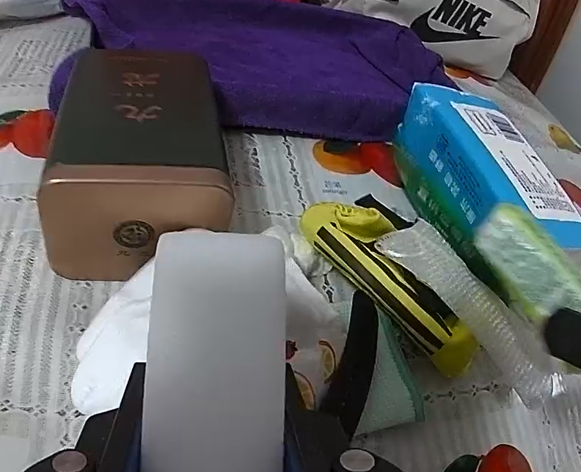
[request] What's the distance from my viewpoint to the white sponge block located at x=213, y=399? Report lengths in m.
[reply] 0.085 m
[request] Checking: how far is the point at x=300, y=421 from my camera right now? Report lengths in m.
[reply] 0.090 m
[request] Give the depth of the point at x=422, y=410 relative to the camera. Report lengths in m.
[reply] 0.185 m
